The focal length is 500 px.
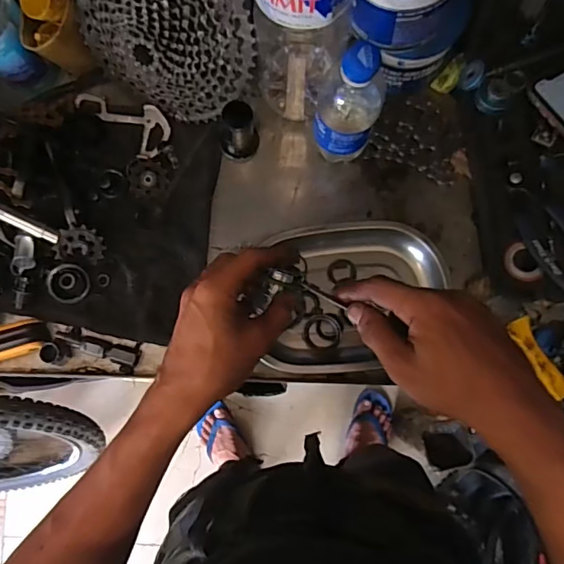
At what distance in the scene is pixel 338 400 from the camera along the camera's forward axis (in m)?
1.35

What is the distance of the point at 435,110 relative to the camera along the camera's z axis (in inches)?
22.99

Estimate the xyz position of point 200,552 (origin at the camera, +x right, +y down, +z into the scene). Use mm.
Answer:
(-70, 230, 419)

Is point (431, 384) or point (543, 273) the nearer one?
point (431, 384)

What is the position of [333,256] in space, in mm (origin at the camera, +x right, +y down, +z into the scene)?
(56, -28, 566)

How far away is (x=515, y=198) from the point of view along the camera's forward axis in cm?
52.5

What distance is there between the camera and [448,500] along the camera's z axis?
1.14 m

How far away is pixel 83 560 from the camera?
1.095 ft

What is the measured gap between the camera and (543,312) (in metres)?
0.55

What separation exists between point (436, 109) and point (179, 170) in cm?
29.9

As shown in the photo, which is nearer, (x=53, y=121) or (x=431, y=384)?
(x=431, y=384)

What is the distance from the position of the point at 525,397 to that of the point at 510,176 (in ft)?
0.89

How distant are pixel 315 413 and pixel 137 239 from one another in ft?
3.04

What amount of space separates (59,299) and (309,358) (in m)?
0.28

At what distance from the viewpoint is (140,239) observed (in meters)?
0.57

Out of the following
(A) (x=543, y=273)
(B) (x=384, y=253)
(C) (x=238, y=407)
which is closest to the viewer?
(A) (x=543, y=273)

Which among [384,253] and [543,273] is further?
[384,253]

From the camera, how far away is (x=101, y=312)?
551 mm

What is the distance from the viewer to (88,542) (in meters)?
0.33

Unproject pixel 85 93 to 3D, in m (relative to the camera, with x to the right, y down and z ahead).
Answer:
(-0.236, -0.225, 0.596)

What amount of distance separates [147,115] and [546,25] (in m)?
0.43

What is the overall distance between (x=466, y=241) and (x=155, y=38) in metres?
0.38

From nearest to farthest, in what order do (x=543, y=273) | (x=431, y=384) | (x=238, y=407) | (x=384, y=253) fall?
(x=431, y=384), (x=543, y=273), (x=384, y=253), (x=238, y=407)
